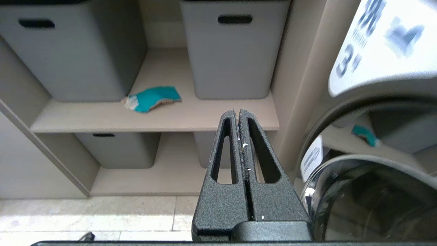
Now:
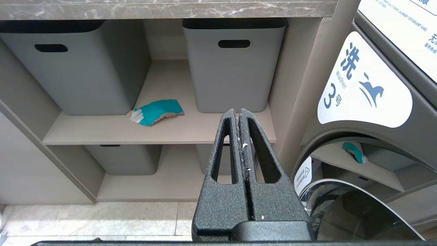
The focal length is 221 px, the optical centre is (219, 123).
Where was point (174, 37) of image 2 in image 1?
[172, 22]
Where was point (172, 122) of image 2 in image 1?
[169, 109]
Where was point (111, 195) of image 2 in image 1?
[105, 189]
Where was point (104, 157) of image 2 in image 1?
[98, 148]
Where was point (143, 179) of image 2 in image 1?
[139, 172]
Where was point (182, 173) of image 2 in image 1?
[180, 166]
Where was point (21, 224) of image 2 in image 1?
[10, 219]
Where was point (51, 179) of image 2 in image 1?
[41, 171]
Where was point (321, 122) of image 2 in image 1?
[333, 95]
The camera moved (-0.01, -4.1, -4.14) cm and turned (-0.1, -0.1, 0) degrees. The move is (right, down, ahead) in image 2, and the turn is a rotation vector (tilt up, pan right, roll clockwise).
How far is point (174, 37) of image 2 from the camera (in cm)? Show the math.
In image 1: (172, 22)
Lens distortion: small
Without the rotation = (172, 22) rotated by (0.1, 0.1, 0) degrees = (172, 22)
Disparity in y = 22 − 37 = -15 px
Pixels from centre = 22 − 123 = -101 px
Depth = (focal length × move down − pixels from centre × move ahead) ÷ disparity = (221 × (-4.1) − (-101) × (-4.14)) ÷ (-15) = (-906.1 − 418.14) ÷ (-15) = -1324.24 ÷ (-15) = 88.3 cm
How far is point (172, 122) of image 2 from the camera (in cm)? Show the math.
In image 1: (169, 109)
Lens distortion: small
Without the rotation = (169, 109) rotated by (0.1, 0.1, 0) degrees = (169, 109)
Disparity in y = 109 − 122 = -13 px
Pixels from centre = 109 − 123 = -14 px
Depth = (focal length × move down − pixels from centre × move ahead) ÷ disparity = (221 × (-4.1) − (-14) × (-4.14)) ÷ (-13) = (-906.1 − 57.96) ÷ (-13) = -964.06 ÷ (-13) = 74.2 cm
